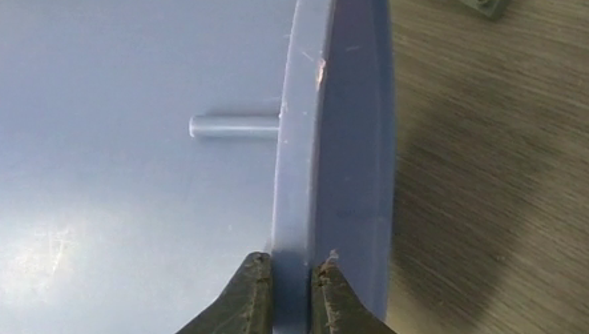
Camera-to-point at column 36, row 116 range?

~16 cm

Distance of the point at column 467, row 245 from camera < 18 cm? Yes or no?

no

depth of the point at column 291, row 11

~16 cm

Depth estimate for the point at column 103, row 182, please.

~15 cm

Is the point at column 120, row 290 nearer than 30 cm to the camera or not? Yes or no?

yes

